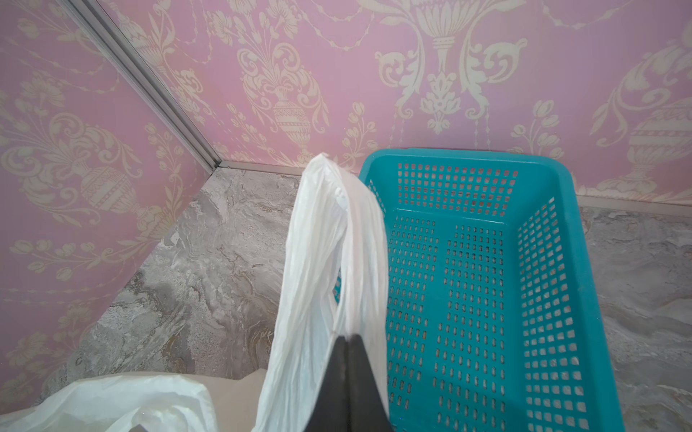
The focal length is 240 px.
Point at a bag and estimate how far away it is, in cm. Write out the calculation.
Pixel: (351, 236)
Edges: (281, 291), (386, 310)
Apparent span = √((386 − 281)² + (310 − 291)²) = 107 px
Actual span ≈ 5.0 cm
Depth = focal length × actual span ÷ apparent span = 240 × 5.0 ÷ 107 = 11.2 cm
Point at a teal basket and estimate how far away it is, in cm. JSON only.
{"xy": [498, 360], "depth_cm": 29.1}
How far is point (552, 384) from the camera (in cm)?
23.1
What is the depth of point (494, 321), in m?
0.314
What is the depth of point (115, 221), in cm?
52.4
